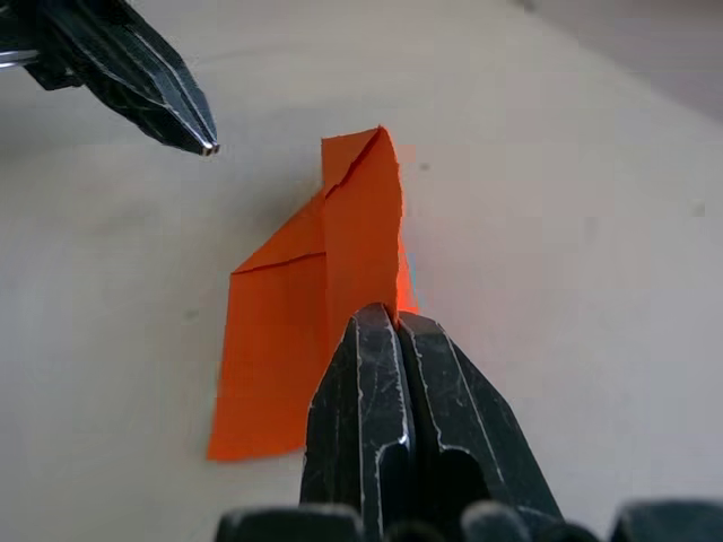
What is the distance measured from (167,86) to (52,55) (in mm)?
58

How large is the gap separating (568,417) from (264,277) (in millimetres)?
120

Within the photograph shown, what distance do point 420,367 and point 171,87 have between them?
0.139 meters

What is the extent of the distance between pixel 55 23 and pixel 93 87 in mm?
22

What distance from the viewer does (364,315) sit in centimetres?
8.5

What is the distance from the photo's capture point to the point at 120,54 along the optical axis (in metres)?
0.154

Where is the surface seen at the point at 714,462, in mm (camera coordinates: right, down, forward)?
(101, 56, 125)

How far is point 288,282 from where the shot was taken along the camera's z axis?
176 millimetres

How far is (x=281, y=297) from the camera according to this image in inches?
6.80

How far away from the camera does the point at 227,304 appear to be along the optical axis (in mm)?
173

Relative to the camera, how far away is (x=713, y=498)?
119 millimetres

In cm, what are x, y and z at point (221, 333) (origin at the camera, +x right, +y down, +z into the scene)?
(-5.2, 2.5, 16.5)

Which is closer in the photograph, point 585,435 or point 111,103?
point 585,435

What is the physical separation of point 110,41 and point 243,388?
0.131 metres

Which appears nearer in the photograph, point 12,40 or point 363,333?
point 363,333

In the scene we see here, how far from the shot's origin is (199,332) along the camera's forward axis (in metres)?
0.166

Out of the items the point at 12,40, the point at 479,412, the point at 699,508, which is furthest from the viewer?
the point at 12,40

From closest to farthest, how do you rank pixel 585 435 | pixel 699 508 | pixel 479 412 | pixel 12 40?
pixel 699 508
pixel 479 412
pixel 585 435
pixel 12 40

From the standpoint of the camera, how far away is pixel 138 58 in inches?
6.06

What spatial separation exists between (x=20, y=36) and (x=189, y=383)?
144mm

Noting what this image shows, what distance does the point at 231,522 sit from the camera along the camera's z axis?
43 millimetres

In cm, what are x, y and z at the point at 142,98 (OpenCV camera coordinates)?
(-7.8, -6.0, 15.5)

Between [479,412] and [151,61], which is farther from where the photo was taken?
[151,61]
